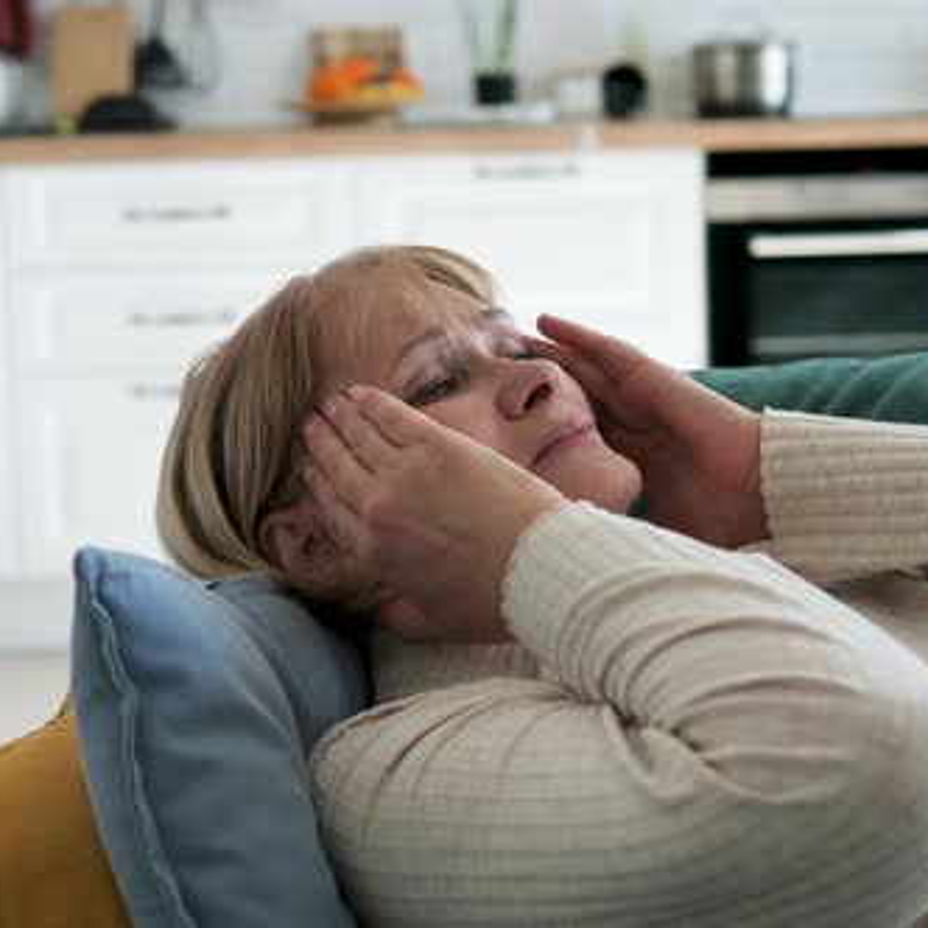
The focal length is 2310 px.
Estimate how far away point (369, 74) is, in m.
4.98
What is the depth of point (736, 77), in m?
4.80
